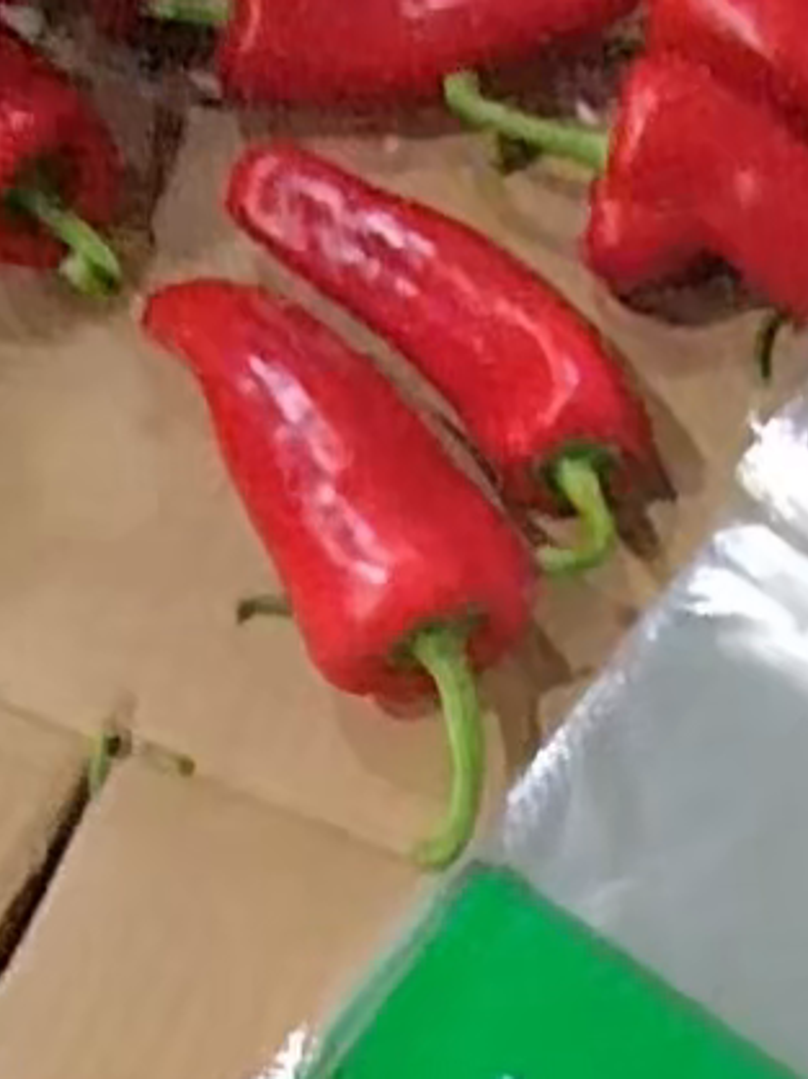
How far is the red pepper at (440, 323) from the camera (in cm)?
40.9
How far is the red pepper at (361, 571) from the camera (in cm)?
38.1
